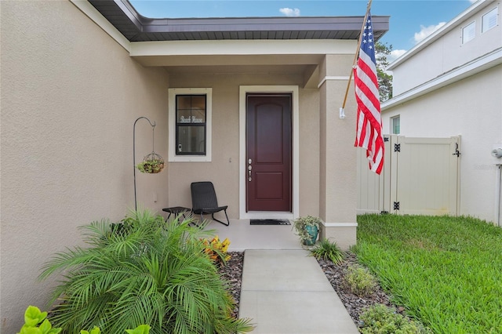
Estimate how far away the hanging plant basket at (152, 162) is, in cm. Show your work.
Opposite edges: (136, 165), (164, 164)
True size ≈ 36.6 cm
Apparent size = √((164 − 136)² + (165 − 164)²) = 28 px
Focal length ≈ 260 px
Distance = focal length × true size ÷ apparent size = 260 × 36.6 ÷ 28 = 339.9 cm
